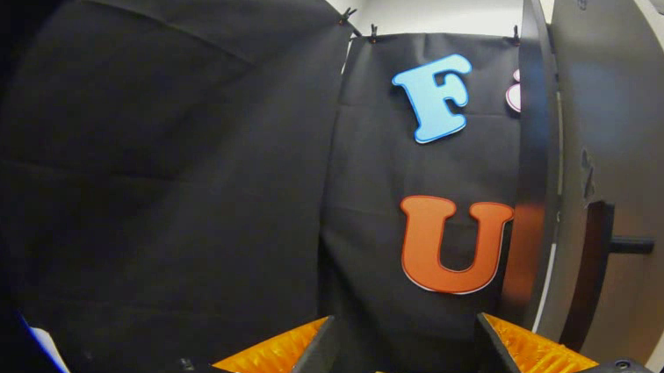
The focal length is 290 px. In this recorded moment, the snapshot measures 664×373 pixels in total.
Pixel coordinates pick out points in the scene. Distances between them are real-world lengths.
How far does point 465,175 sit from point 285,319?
79.8 cm

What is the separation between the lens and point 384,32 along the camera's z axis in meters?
1.218

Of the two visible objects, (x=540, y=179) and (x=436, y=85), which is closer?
(x=540, y=179)

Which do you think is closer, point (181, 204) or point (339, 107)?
point (181, 204)

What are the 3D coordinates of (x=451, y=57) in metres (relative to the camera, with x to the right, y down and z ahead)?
(0.434, -0.600, 0.944)

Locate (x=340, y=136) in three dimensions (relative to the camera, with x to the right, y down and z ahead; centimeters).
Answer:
(2.4, -20.3, 99.9)

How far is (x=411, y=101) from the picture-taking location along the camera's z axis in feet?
3.184

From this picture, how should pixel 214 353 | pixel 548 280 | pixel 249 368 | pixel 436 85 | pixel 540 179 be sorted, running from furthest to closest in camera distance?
pixel 436 85 > pixel 214 353 > pixel 540 179 > pixel 548 280 > pixel 249 368

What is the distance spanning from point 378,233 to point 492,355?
0.802 m

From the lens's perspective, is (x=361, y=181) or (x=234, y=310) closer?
(x=234, y=310)

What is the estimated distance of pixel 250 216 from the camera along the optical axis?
76.2 cm

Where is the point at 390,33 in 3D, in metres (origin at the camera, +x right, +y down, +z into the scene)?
(0.223, -0.850, 1.169)

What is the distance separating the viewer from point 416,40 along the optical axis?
1.023 meters

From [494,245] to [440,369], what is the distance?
0.540m

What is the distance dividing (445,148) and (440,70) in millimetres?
381

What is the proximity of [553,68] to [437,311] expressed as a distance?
32.47 inches

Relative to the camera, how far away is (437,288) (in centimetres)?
78.7

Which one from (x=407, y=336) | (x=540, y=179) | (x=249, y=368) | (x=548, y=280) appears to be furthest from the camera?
(x=407, y=336)

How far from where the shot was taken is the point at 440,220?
838 mm

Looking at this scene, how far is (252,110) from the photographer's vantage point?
76.4 cm

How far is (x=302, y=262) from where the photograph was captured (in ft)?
2.845

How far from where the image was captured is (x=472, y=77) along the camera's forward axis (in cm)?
90.0

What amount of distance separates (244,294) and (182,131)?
0.512 m
